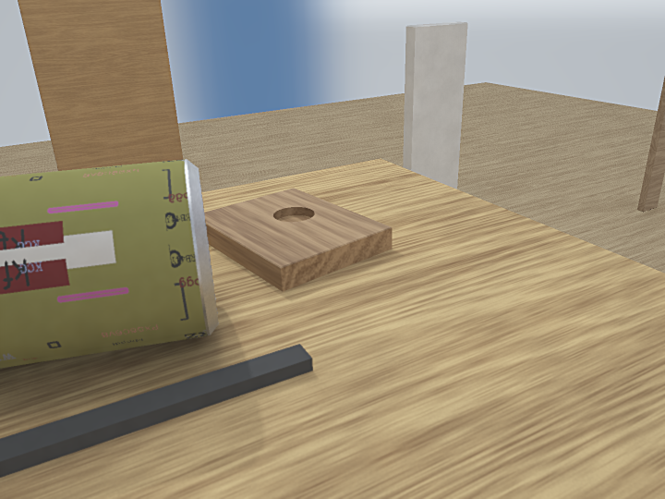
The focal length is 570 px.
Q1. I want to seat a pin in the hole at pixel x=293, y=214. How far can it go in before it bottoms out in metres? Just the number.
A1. 0.005

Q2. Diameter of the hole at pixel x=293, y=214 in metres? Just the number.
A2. 0.025

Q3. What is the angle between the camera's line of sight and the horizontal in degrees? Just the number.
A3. 25

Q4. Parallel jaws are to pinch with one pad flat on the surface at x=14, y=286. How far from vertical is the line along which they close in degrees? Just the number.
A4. 74

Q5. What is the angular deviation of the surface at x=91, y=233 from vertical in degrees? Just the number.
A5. 40

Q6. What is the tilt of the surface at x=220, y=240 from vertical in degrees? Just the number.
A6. 0

